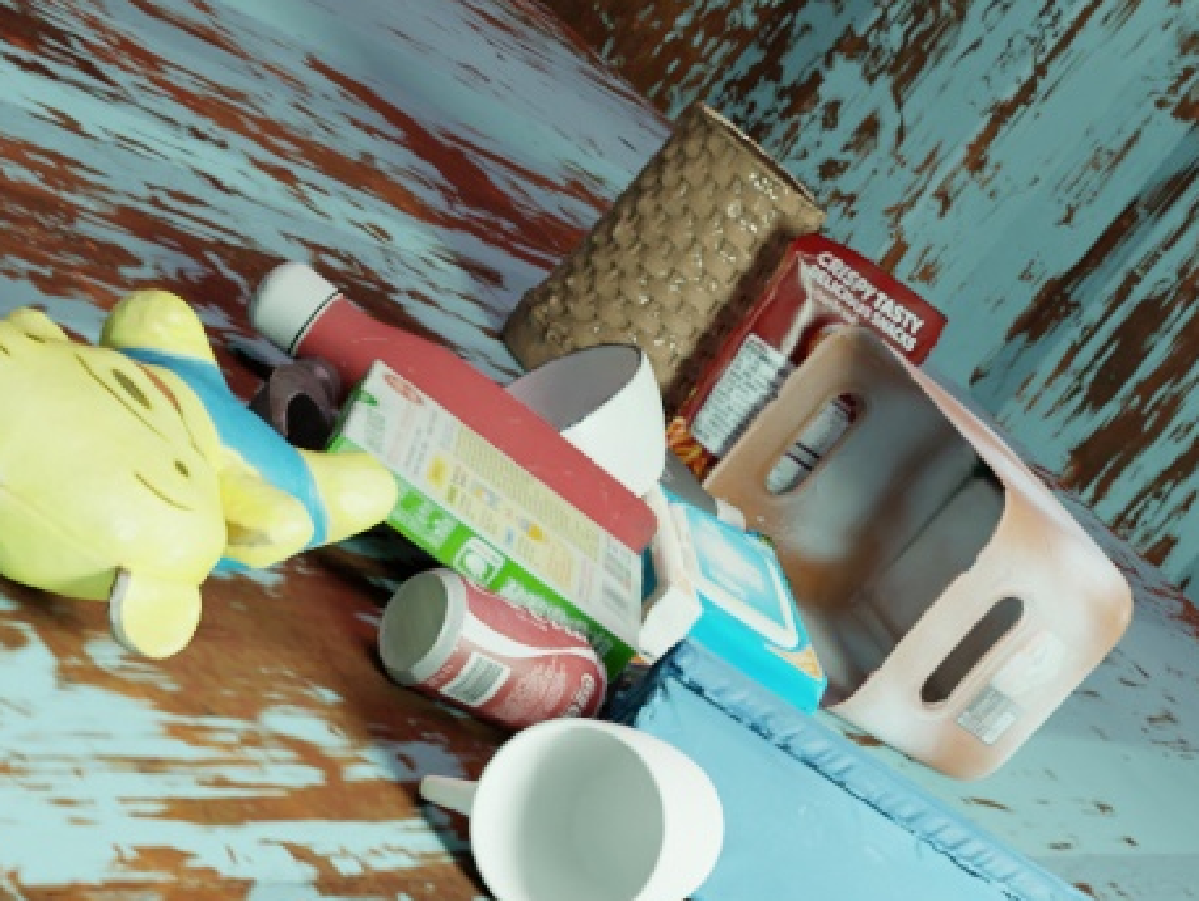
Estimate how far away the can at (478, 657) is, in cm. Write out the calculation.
Opposite edges: (383, 611), (604, 698)
Actual size across the view ≈ 10.4 cm
Size in pixels = √((604 - 383)² + (698 - 611)²) = 238 px
Focal length ≈ 2400 px
Distance = focal length · actual size / size in pixels = 2400 · 10.4 / 238 = 104.9 cm
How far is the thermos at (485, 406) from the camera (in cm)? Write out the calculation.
Opposite edges: (256, 287), (653, 530)
Actual size across the view ≈ 24.2 cm
Size in pixels = √((653 - 256)² + (530 - 287)²) = 465 px
Distance = focal length · actual size / size in pixels = 2400 · 24.2 / 465 = 124.9 cm
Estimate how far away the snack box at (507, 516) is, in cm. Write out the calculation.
Opposite edges: (341, 405), (639, 627)
Actual size across the view ≈ 17.6 cm
Size in pixels = √((639 - 341)² + (627 - 405)²) = 372 px
Distance = focal length · actual size / size in pixels = 2400 · 17.6 / 372 = 113.5 cm
